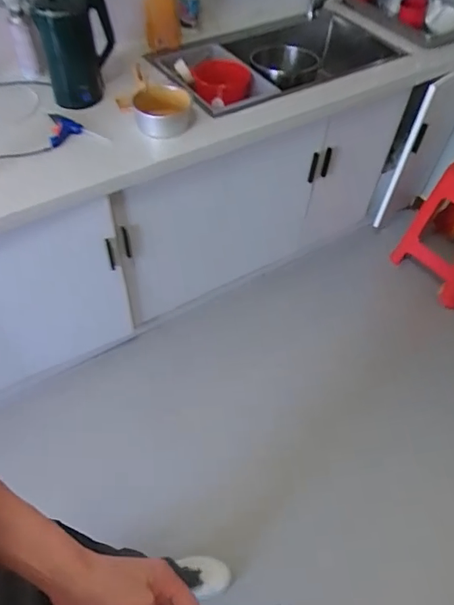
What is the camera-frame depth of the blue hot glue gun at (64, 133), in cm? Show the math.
Edge pixels: (56, 114), (56, 148)
Actual size across the line of sight ≈ 9.2 cm
Apparent size = 148 - 114 = 34 px
Focal length ≈ 460 px
Distance = focal length · actual size / apparent size = 460 · 9.2 / 34 = 124.5 cm
